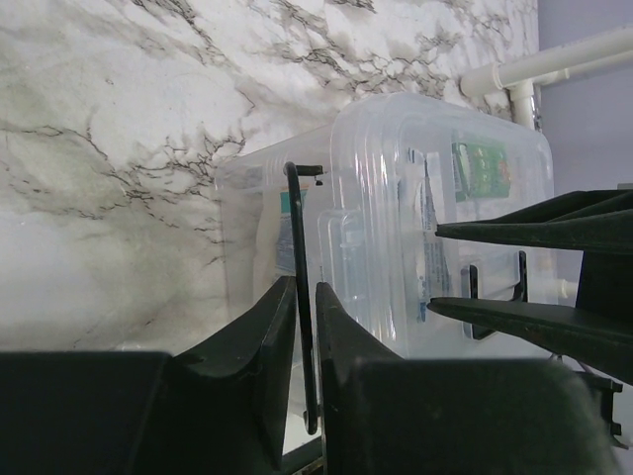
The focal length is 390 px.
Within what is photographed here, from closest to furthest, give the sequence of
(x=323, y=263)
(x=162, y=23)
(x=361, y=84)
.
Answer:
1. (x=323, y=263)
2. (x=162, y=23)
3. (x=361, y=84)

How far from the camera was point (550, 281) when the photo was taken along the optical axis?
0.967 ft

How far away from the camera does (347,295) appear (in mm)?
152

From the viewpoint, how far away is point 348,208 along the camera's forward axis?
0.511 ft

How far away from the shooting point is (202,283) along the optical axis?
23.7 cm

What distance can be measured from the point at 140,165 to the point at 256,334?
16.2cm

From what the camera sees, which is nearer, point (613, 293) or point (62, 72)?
point (613, 293)

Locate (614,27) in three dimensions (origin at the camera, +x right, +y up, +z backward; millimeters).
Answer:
(545, 396, -708)

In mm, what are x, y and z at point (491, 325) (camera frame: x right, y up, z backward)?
(67, -32, -151)

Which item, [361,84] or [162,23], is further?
[361,84]

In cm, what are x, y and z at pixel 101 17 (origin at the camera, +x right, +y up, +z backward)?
(-11.3, 11.7, -19.9)

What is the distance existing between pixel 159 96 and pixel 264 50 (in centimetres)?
9.3

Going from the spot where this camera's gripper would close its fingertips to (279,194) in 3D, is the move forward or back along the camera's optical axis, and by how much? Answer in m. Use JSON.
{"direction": "forward", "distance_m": 0.066}

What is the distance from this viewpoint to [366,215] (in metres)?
0.15

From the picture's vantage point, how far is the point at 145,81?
21.5 centimetres

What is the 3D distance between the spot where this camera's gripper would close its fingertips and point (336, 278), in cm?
1.5

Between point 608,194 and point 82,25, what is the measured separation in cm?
26.1

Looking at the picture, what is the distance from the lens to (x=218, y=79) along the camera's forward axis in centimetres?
24.8

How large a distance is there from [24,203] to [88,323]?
64 millimetres

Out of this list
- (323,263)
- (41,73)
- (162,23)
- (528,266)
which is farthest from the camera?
(528,266)

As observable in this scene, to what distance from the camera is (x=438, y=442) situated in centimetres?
2.9

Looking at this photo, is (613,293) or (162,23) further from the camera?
(162,23)

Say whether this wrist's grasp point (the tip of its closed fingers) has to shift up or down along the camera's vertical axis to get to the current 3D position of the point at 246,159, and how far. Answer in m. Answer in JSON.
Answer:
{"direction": "up", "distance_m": 0.067}

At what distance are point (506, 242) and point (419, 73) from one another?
0.34 meters

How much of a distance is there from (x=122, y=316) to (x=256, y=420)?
0.17 metres

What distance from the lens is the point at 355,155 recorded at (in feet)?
0.50

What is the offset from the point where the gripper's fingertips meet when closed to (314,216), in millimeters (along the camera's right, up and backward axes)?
(4, 30, -23)
